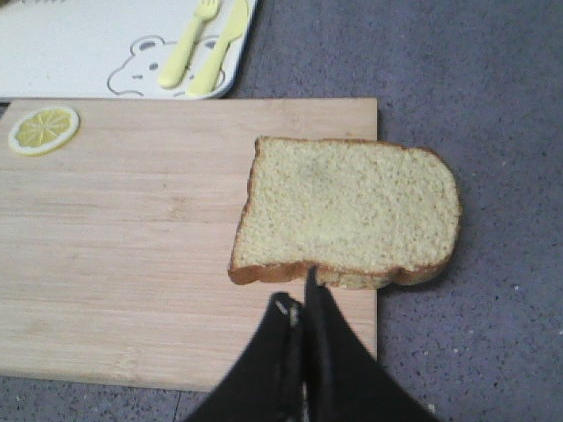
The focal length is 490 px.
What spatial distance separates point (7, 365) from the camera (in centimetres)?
30.4

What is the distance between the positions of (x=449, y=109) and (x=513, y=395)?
0.23 m

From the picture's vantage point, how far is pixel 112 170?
387 millimetres

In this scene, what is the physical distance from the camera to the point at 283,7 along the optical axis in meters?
0.53

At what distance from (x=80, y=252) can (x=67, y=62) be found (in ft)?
0.82

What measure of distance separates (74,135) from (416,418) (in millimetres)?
408

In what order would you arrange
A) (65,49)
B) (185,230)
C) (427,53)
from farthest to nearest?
(65,49), (427,53), (185,230)

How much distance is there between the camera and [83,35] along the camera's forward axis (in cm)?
52.8

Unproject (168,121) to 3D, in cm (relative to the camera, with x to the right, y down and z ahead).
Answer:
(-9.4, -7.5, 41.2)

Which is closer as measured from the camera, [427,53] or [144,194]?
[144,194]

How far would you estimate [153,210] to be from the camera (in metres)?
0.36

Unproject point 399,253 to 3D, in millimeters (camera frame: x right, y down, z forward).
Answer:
(71, 25, 296)

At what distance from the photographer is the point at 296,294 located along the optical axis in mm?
309

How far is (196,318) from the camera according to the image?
30.7 centimetres

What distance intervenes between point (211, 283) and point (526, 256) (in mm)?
205

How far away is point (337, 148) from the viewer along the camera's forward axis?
0.35 metres

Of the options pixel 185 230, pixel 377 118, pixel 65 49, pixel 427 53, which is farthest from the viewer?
pixel 65 49

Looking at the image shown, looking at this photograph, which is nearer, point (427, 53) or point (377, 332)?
point (377, 332)

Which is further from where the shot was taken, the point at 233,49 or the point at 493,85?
the point at 233,49

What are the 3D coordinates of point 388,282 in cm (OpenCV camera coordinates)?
(6.4, 4.3, 29.6)

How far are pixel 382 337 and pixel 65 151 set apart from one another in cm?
28.7

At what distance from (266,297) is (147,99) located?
0.22 meters

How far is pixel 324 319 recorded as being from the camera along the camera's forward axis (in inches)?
3.80
